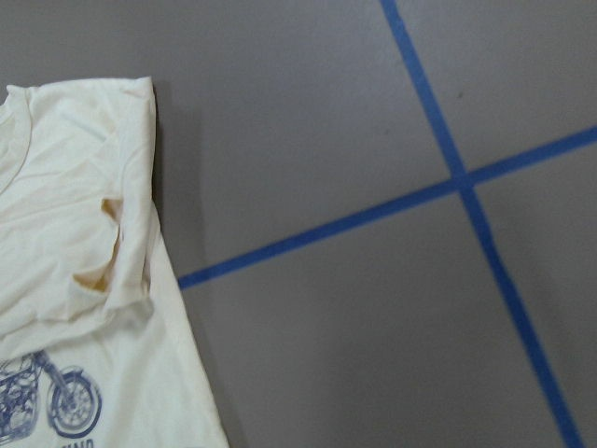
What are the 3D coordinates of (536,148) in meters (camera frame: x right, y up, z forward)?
(0.152, 0.047, 0.276)

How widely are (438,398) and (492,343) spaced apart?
49mm

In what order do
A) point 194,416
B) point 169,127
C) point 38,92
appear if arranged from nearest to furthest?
point 194,416 → point 169,127 → point 38,92

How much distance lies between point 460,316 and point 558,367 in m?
0.06

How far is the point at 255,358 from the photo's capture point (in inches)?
12.25

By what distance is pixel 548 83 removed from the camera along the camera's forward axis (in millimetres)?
278

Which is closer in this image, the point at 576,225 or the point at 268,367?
the point at 576,225

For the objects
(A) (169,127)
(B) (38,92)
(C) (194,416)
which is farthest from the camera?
(B) (38,92)

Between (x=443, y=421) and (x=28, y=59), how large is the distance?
45.5 cm

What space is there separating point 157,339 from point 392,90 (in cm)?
25.3

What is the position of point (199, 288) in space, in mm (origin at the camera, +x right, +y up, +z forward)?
(-76, -50, 327)

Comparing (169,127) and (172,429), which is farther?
(169,127)

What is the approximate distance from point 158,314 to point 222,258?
0.07 metres

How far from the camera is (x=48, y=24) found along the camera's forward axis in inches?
15.39

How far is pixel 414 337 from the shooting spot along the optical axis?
0.28 metres

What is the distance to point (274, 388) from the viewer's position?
30.5cm

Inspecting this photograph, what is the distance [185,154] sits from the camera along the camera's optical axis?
13.44 inches

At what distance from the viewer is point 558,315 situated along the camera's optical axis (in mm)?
264

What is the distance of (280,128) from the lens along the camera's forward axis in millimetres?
323

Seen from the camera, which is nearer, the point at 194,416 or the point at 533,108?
the point at 533,108

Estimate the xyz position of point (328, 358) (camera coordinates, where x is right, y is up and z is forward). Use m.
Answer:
(0.020, -0.094, 0.298)

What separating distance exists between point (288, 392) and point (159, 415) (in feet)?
0.34

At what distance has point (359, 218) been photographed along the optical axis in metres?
0.30
